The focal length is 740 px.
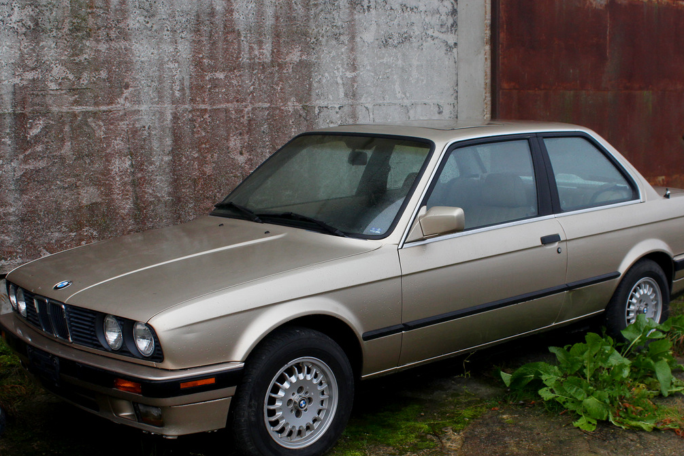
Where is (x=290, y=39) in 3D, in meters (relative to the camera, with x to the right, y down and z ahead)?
(-0.45, -1.64, 6.51)

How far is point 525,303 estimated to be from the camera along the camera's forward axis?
4235 millimetres

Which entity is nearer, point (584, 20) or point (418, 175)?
point (418, 175)

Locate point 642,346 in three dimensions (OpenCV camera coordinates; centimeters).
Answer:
(189, 75, 465)

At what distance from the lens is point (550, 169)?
4544 millimetres

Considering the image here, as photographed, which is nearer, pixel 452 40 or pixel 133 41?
pixel 133 41

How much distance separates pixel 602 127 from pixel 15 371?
6.85 metres

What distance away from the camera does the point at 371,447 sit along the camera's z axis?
3694 mm

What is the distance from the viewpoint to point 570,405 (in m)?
3.98

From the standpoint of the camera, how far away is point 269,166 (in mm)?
4711

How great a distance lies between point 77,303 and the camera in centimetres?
327

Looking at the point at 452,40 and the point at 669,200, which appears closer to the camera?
the point at 669,200

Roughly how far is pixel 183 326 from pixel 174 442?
1.02 m

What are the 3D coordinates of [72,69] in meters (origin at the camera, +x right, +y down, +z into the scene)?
(-2.00, -1.17, 5.56)

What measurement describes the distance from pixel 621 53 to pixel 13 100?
6696 millimetres

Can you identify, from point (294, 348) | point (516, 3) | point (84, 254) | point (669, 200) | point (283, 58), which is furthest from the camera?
point (516, 3)

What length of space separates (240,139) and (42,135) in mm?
1573

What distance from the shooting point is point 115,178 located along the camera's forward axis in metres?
5.82

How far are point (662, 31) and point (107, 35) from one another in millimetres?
6684

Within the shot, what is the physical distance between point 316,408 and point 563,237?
1.85 meters

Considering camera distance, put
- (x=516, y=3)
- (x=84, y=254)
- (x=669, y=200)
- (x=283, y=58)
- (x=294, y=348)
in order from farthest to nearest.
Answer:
(x=516, y=3) → (x=283, y=58) → (x=669, y=200) → (x=84, y=254) → (x=294, y=348)

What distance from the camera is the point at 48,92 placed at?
18.0 feet

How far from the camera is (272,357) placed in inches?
128
